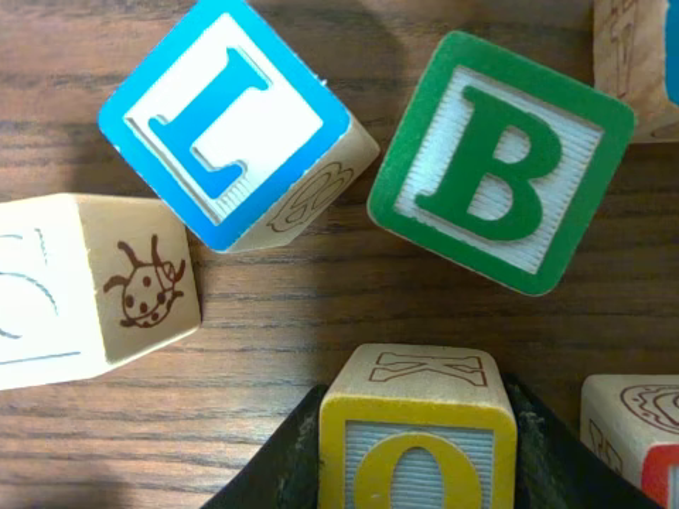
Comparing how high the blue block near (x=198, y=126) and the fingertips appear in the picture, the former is higher.
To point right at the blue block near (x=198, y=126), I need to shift 1.2 inches left and 2.3 inches up.
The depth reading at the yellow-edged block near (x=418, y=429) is 2.7 inches.
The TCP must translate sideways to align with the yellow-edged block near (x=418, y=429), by 0.1 inches right.
